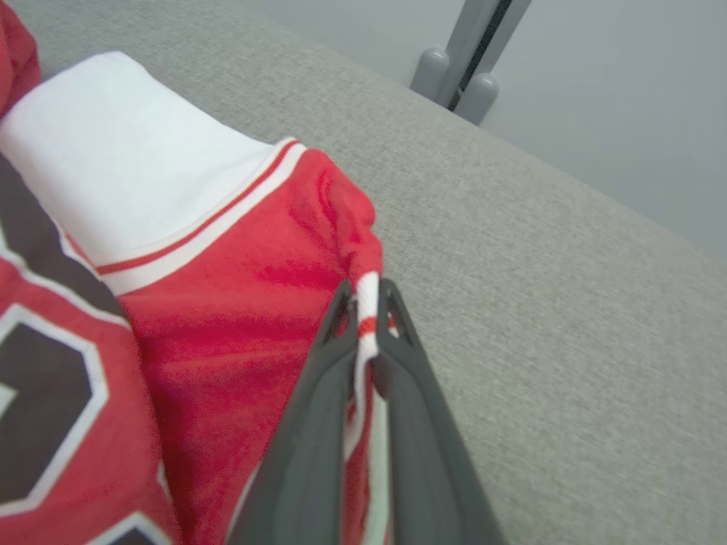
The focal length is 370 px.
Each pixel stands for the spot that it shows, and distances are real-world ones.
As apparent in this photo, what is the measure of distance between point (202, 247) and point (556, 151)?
1.610 feet

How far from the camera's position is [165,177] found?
0.148 meters

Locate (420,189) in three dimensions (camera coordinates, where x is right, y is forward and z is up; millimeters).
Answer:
(29, 184, 42)

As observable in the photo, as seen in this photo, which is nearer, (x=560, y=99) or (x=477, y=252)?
(x=477, y=252)

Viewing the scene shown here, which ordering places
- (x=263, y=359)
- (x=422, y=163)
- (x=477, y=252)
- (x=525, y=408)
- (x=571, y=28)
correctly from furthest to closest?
(x=571, y=28) → (x=422, y=163) → (x=477, y=252) → (x=525, y=408) → (x=263, y=359)

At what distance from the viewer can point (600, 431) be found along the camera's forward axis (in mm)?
146

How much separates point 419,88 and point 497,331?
0.429m

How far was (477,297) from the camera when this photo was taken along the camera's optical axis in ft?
0.527

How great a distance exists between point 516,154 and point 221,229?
0.187 m

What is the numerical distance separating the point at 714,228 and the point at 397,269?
20.87 inches

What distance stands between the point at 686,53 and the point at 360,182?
0.393 metres

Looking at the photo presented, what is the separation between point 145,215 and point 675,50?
478 millimetres

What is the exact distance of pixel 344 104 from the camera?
207 millimetres

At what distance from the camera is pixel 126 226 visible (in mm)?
137

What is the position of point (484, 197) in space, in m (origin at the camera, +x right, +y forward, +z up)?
(0.064, 0.195, 0.040)

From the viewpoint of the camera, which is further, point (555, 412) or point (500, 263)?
point (500, 263)

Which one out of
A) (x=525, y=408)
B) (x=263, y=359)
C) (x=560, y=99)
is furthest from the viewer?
(x=560, y=99)

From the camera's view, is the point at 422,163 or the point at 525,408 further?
the point at 422,163

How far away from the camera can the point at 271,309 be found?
0.414 ft

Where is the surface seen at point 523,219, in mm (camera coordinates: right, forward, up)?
(85, 194, 28)

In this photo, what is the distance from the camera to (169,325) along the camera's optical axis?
0.389 ft

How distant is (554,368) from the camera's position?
15.4 cm

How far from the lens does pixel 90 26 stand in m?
0.191
